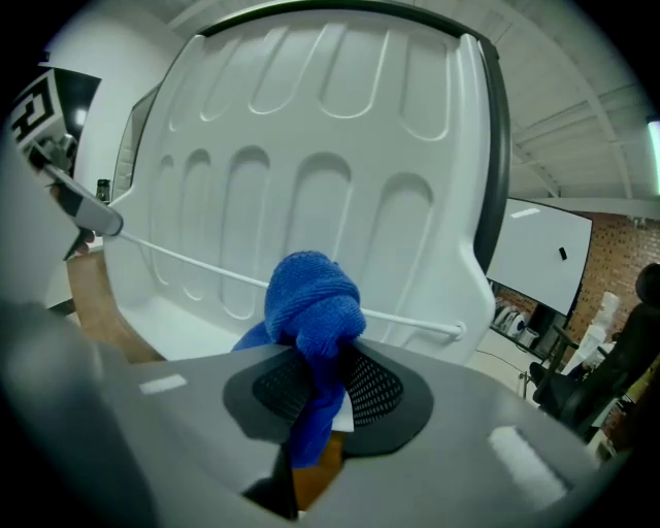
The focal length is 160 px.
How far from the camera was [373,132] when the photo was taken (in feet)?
0.287

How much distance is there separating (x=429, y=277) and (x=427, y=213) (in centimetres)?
4.6

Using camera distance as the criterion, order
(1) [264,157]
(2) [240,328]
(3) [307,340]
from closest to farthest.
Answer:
(3) [307,340] → (1) [264,157] → (2) [240,328]

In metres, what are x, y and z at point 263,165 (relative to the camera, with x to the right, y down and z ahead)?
(-0.051, -0.069, 0.099)

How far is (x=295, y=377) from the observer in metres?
0.073

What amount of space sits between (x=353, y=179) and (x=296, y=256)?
63 mm

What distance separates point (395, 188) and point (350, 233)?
1.74 inches

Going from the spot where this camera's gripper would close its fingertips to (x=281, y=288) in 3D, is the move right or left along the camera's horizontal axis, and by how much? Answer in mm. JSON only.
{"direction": "left", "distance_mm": 25}

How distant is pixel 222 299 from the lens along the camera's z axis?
131 mm

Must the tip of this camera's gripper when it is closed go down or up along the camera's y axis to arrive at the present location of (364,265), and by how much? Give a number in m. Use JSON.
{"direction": "up", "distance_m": 0.048}

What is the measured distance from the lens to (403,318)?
114 mm

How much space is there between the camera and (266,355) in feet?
0.230

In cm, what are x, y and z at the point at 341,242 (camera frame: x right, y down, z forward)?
(0.6, -1.1, 10.8)

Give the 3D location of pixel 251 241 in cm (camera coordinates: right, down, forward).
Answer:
(-6.4, -1.4, 11.4)

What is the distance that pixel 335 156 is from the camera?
3.71 inches

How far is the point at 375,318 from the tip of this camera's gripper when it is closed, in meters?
0.045

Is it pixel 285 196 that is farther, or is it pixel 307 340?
pixel 285 196

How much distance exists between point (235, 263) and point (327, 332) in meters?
0.098

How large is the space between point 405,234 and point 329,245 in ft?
0.179

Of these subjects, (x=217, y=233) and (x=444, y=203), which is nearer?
(x=444, y=203)

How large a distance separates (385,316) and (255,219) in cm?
12.7

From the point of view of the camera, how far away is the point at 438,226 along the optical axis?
0.098m

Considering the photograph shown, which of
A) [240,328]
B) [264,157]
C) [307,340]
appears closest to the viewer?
[307,340]

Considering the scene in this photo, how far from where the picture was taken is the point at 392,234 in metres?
0.104

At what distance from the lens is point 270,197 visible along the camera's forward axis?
4.12 inches

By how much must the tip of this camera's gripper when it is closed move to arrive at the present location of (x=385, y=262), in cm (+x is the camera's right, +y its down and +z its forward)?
(4.5, -5.1, 0.2)

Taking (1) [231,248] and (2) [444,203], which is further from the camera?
(1) [231,248]
